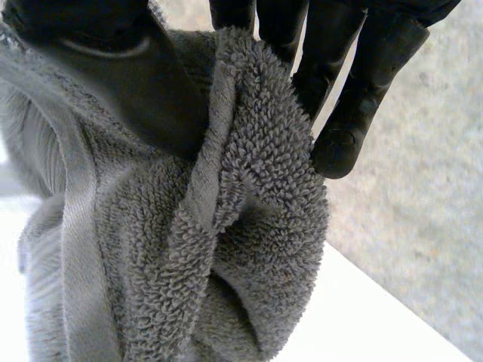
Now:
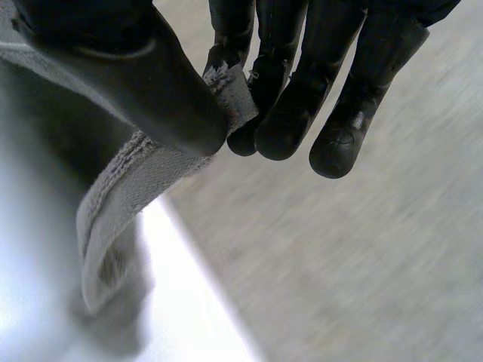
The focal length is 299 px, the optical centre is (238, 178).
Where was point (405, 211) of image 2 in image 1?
[477, 121]
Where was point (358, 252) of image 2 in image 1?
[440, 171]
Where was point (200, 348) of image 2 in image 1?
[329, 284]
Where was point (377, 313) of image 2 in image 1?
[475, 218]
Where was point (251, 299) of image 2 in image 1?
[354, 238]
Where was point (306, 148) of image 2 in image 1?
hidden
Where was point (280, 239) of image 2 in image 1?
[364, 182]
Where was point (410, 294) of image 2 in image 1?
out of view
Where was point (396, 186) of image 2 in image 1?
[461, 102]
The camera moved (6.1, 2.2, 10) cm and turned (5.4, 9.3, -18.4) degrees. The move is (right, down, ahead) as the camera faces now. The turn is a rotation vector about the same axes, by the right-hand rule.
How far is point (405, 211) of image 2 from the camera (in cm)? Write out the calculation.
In image 1: (477, 121)
Lens distortion: small
Without the rotation = (477, 121) rotated by (-5.4, -9.3, 18.4) degrees = (407, 216)
Shift in y = 216 - 211 = 5 px, too small to triangulate
Estimated depth: about 50.7 cm
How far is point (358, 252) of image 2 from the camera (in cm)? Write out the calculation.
In image 1: (440, 171)
Lens distortion: small
Without the rotation = (440, 171) rotated by (-5.4, -9.3, 18.4) degrees = (367, 250)
Shift in x = 367 - 358 = 9 px, too small to triangulate
Estimated depth: about 52.3 cm
